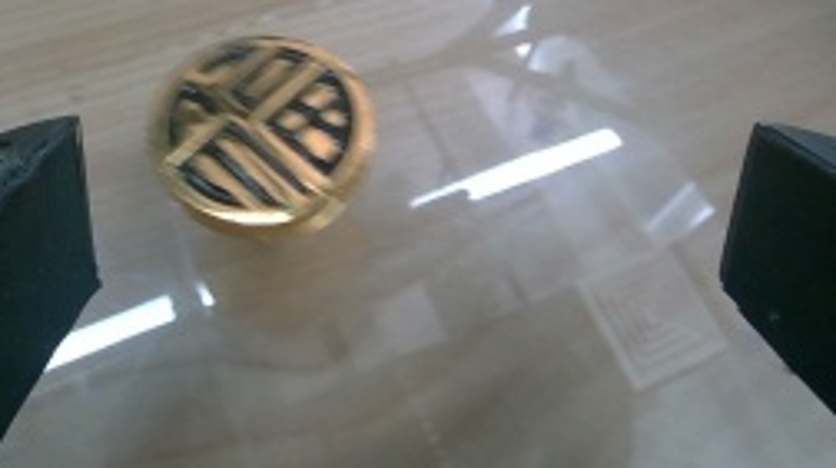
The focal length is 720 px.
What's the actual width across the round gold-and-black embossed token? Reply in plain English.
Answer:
To fit around the round gold-and-black embossed token, the fingers should spread 32 mm.
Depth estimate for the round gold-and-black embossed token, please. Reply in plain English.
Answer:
The round gold-and-black embossed token lies at roughly 109 mm from the camera.
